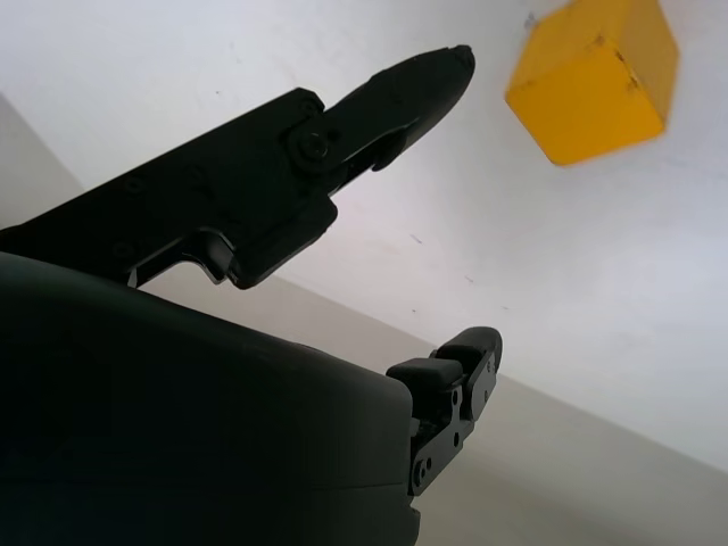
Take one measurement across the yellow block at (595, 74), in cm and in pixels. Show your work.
Actual span ≈ 7.2 cm
Edge pixels: (509, 103), (675, 49)
Span in pixels = √((675 − 509)² + (103 − 49)²) = 175 px
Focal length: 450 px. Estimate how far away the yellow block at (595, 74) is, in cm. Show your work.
Depth = focal length × actual span / span in pixels = 450 × 7.2 / 175 = 18.5 cm
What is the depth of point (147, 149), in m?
0.510
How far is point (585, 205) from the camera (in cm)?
29.2
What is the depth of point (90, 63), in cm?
41.0
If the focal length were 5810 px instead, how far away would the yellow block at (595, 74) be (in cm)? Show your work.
Depth = focal length × actual span / span in pixels = 5810 × 7.2 / 175 = 239.0 cm
